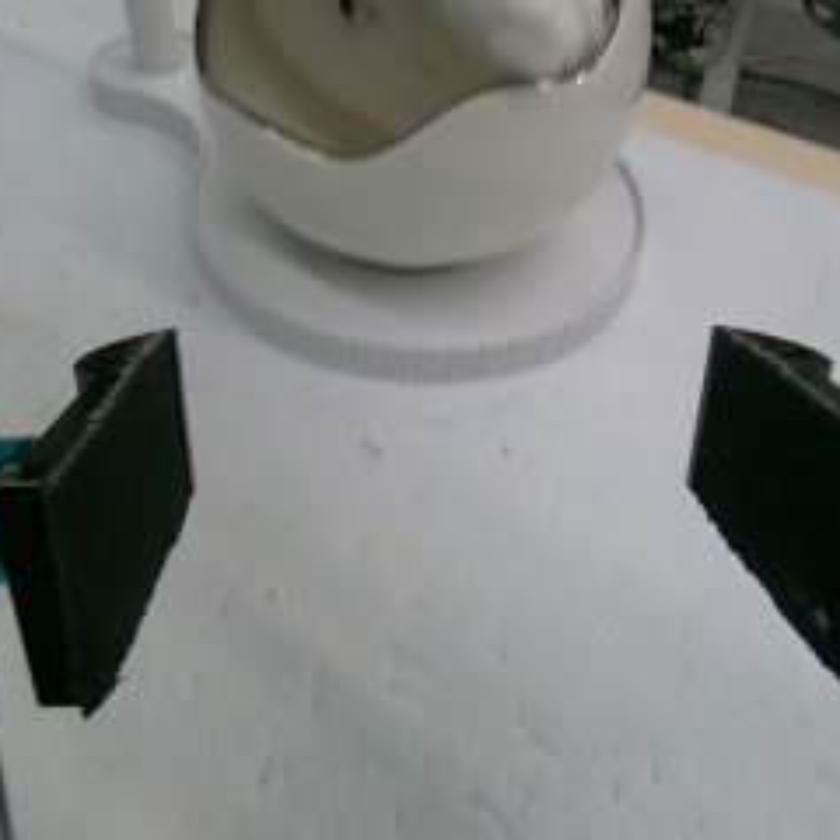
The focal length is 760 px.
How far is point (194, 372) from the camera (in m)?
0.24
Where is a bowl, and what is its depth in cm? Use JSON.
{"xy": [414, 155], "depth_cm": 19.0}
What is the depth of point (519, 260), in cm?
26.2
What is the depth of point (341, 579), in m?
0.20
